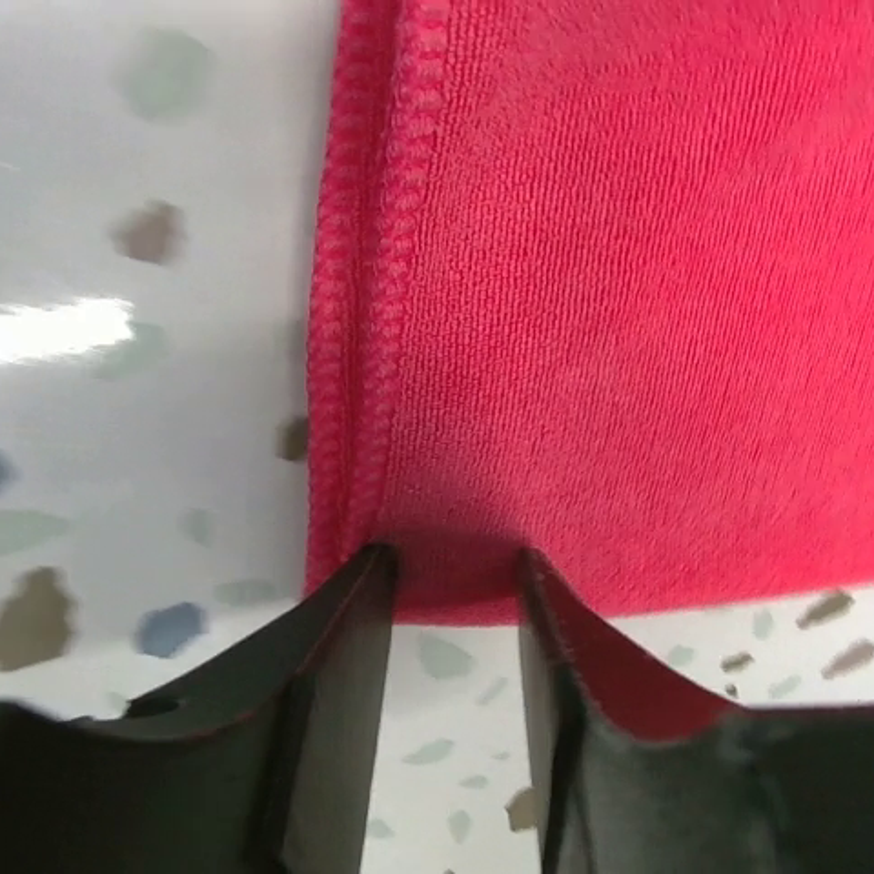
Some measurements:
How far forward must the end effector still travel before its fingertips draw even with the towel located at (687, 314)?
Options: 1.1 centimeters | 1.9 centimeters | 3.1 centimeters | 0.7 centimeters
-> 3.1 centimeters
Gripper pointing at the towel with under 5 centimeters of offset from its axis?
Options: Yes | No
-> No
